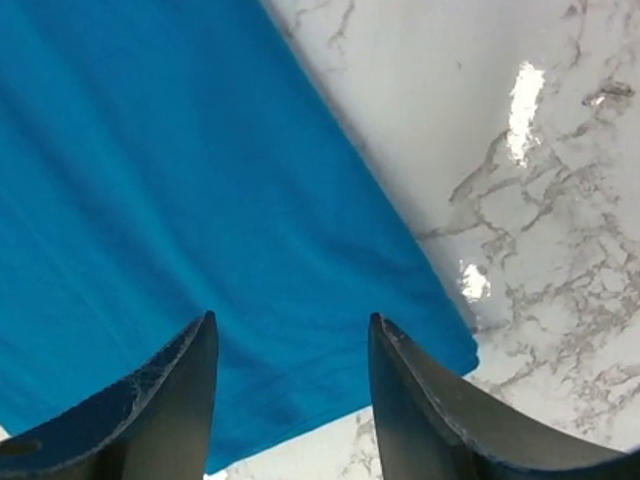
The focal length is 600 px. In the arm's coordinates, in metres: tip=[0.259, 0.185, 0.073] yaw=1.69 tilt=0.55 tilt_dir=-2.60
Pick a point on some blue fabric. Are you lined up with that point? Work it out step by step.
Blue fabric: pixel (78, 152)
Spot straight below the gripper: (335, 247)
Gap right in the image ≈ -0.092 m
Gap up in the image ≈ 0.030 m
Image right, in the arm's axes = (cos(yaw), sin(yaw)) = (cos(1.69), sin(1.69)) = (-0.119, 0.993)
Image up, in the arm's axes = (-sin(yaw), cos(yaw)) = (-0.993, -0.119)
Move = gap right × image right + gap up × image up = -0.092 × (-0.119, 0.993) + 0.030 × (-0.993, -0.119) = (-0.019, -0.095) m
Goal = tip + move = (0.259, 0.185) + (-0.019, -0.095) = (0.240, 0.090) m
Length of the move = √((-0.019)² + (-0.095)²) = 0.097 m
Lined up (within 0.02 m)? 0.097 ≥ 0.02, so no
